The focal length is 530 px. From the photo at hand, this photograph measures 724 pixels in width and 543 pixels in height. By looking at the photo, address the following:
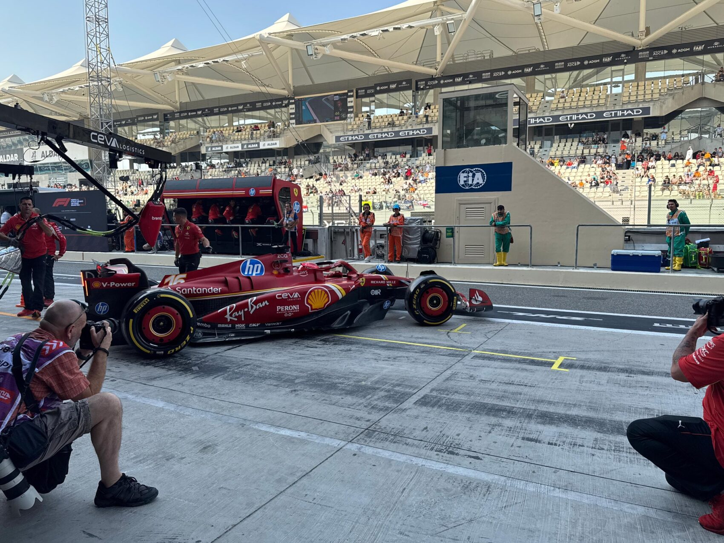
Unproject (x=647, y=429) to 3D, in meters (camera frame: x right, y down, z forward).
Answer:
(1.65, 0.91, 3.08)

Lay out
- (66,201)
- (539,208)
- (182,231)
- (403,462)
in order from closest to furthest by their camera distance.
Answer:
1. (403,462)
2. (182,231)
3. (539,208)
4. (66,201)

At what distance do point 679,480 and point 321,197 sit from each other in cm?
1532

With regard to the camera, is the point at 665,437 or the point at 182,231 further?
the point at 182,231

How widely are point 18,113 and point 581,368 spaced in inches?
249

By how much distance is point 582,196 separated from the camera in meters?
13.5

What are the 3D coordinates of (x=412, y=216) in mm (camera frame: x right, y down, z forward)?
(1841, -1972, 19328)

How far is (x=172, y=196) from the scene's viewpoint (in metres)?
20.4

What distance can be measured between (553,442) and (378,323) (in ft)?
14.5

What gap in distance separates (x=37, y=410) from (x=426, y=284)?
5.76m

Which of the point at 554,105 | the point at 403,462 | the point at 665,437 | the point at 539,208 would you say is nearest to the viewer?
the point at 665,437

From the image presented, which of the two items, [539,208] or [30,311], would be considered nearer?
[30,311]

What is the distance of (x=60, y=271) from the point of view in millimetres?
16141

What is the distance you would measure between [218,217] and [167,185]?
274 cm

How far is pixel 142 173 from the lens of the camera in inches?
1969

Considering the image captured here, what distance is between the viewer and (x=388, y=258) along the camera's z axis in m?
15.0

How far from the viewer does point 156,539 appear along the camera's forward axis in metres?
2.76

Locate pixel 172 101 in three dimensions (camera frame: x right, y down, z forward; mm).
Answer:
(-19796, -17725, 55875)

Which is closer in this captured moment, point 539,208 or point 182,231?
point 182,231

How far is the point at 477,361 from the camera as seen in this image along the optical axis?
6.02 meters

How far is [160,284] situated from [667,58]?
120 ft

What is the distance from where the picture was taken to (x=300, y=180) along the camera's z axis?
4250cm

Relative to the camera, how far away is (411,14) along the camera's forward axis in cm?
3734
